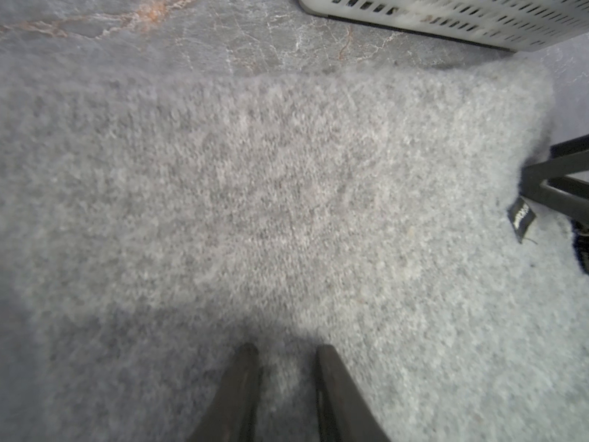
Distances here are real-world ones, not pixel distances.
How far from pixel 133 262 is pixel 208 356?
48mm

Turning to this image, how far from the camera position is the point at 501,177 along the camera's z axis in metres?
0.172

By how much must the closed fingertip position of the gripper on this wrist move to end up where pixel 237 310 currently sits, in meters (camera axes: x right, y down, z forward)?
(-0.020, -0.013, 0.011)

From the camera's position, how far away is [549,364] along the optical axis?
0.155m

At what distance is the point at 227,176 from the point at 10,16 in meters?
0.109

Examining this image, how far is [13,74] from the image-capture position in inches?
3.65

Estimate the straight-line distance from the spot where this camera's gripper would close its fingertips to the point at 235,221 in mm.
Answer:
54

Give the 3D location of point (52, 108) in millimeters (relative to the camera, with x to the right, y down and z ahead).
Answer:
(-100, -43, 95)

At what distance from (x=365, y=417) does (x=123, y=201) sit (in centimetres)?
10.5

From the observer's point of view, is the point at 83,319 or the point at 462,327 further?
the point at 462,327

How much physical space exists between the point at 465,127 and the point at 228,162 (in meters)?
0.170

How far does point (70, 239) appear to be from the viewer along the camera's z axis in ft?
0.290

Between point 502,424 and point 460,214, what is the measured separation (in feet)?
0.335

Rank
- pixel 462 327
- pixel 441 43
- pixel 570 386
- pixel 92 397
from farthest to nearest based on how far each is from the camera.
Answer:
pixel 441 43 → pixel 570 386 → pixel 462 327 → pixel 92 397

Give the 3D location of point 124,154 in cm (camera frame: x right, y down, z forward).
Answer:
(-7.1, -2.6, 9.9)

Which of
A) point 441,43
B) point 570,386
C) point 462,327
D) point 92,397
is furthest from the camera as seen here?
point 441,43

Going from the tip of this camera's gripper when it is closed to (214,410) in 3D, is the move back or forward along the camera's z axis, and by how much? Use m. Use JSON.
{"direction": "back", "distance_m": 0.033}

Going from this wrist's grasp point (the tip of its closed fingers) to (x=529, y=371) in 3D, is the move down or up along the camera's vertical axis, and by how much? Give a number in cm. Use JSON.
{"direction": "down", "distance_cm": 3.0}

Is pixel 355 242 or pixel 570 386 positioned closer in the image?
pixel 355 242

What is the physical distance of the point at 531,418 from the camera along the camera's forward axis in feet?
0.466

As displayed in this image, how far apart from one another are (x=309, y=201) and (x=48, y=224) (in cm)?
10.2

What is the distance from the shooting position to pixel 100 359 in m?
0.090

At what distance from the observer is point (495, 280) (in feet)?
0.485

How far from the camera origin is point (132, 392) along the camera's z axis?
0.093 m

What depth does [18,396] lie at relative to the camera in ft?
0.265

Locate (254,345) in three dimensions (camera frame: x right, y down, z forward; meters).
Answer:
(-0.016, 0.047, 0.101)

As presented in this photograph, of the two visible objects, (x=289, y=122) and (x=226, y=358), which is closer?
(x=226, y=358)
